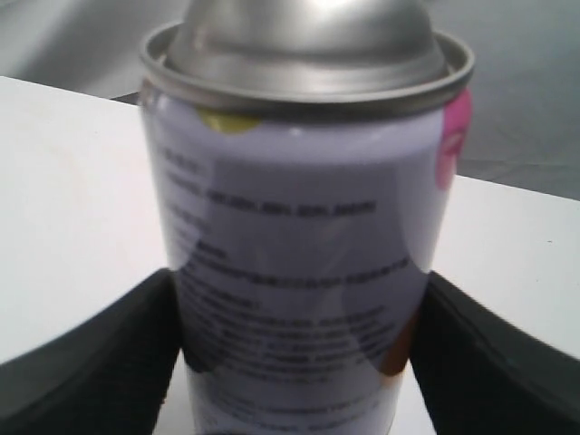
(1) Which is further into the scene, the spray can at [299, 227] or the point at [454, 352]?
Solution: The point at [454, 352]
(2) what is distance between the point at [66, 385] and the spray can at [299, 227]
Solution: 0.043 metres
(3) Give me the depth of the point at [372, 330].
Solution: 0.085 metres
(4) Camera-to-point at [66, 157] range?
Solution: 0.317 metres
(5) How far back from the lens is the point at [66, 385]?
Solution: 0.070 metres
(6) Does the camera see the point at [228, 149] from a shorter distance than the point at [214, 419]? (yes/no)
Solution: Yes
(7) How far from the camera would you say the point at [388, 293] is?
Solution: 0.083 metres
